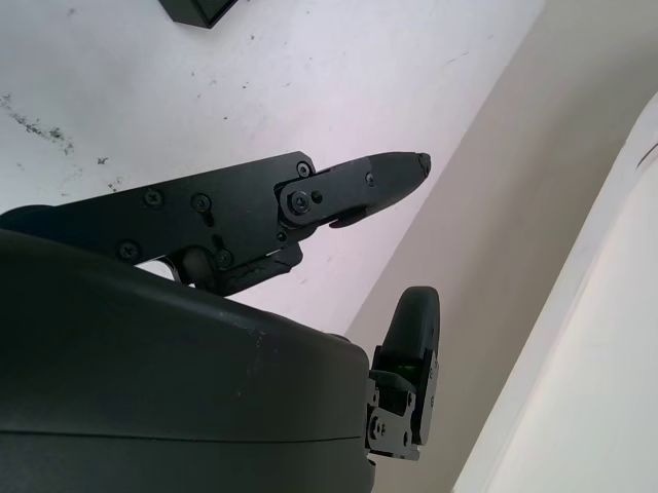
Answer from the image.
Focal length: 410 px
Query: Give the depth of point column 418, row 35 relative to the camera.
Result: 48.8 cm.
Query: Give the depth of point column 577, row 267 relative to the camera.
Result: 66.4 cm.
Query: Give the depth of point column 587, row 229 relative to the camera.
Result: 68.4 cm.
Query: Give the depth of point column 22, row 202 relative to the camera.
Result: 22.3 cm.
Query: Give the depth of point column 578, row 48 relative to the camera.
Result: 84.4 cm.
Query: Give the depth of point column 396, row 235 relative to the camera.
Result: 68.2 cm.
